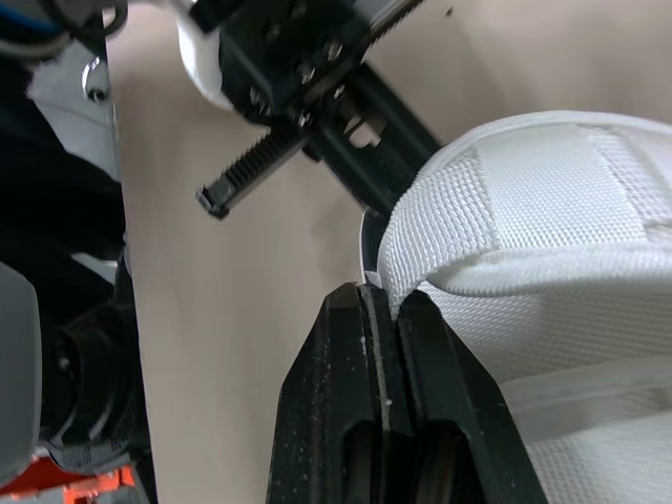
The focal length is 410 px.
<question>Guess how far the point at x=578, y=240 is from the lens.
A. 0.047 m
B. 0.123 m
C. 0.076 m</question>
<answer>C</answer>
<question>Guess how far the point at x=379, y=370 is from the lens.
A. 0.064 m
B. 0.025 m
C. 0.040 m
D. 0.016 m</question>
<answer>A</answer>
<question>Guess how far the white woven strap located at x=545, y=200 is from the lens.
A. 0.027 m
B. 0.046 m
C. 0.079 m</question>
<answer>C</answer>
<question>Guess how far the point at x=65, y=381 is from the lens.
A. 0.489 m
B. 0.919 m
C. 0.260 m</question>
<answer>C</answer>
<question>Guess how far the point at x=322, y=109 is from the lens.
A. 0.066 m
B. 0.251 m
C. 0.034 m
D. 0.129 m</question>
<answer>D</answer>
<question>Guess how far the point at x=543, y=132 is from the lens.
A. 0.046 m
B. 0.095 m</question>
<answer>B</answer>
